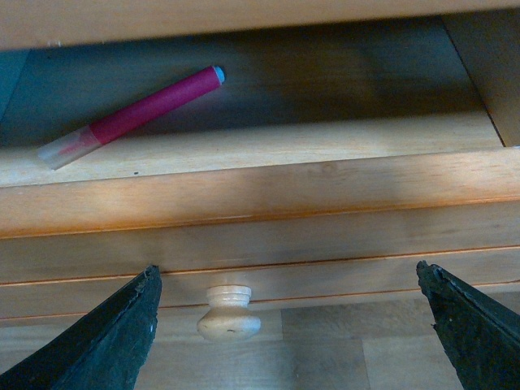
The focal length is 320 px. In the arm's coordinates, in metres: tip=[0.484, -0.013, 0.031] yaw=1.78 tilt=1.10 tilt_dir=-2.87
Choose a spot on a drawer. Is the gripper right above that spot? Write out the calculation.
Drawer: pixel (260, 196)
Where the gripper would land: (285, 271)
Error right in the picture ≈ -0.005 m
Error up in the picture ≈ 0.006 m
Picture right, in the arm's axes = (cos(yaw), sin(yaw)) = (cos(1.78), sin(1.78)) = (-0.208, 0.978)
Picture up, in the arm's axes = (-sin(yaw), cos(yaw)) = (-0.978, -0.208)
Move = error right × picture right + error up × picture up = -0.005 × (-0.208, 0.978) + 0.006 × (-0.978, -0.208) = (-0.005, -0.006) m
Target = tip + move = (0.484, -0.013) + (-0.005, -0.006) = (0.479, -0.019) m
Length of the move = √((-0.005)² + (-0.006)²) = 0.008 m
Lined up (within 0.02 m)? 0.008 < 0.02, so yes
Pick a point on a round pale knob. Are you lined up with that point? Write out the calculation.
Round pale knob: pixel (229, 312)
Where the gripper would land: (285, 271)
Error right in the picture ≈ -0.021 m
Error up in the picture ≈ -0.008 m
Picture right, in the arm's axes = (cos(yaw), sin(yaw)) = (cos(1.78), sin(1.78)) = (-0.208, 0.978)
Picture up, in the arm's axes = (-sin(yaw), cos(yaw)) = (-0.978, -0.208)
Move = error right × picture right + error up × picture up = -0.021 × (-0.208, 0.978) + (-0.008) × (-0.978, -0.208) = (0.012, -0.019) m
Target = tip + move = (0.484, -0.013) + (0.012, -0.019) = (0.496, -0.032) m
Length of the move = √(0.012² + (-0.019)²) = 0.022 m
Lined up (within 0.02 m)? 0.022 ≥ 0.02, so no
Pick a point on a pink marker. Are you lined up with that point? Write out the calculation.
Pink marker: pixel (134, 116)
Where the gripper would land: (285, 271)
Error right in the picture ≈ -0.094 m
Error up in the picture ≈ 0.117 m
Picture right, in the arm's axes = (cos(yaw), sin(yaw)) = (cos(1.78), sin(1.78)) = (-0.208, 0.978)
Picture up, in the arm's axes = (-sin(yaw), cos(yaw)) = (-0.978, -0.208)
Move = error right × picture right + error up × picture up = -0.094 × (-0.208, 0.978) + 0.117 × (-0.978, -0.208) = (-0.095, -0.116) m
Target = tip + move = (0.484, -0.013) + (-0.095, -0.116) = (0.389, -0.129) m
Length of the move = √((-0.095)² + (-0.116)²) = 0.150 m
Lined up (within 0.02 m)? 0.150 ≥ 0.02, so no
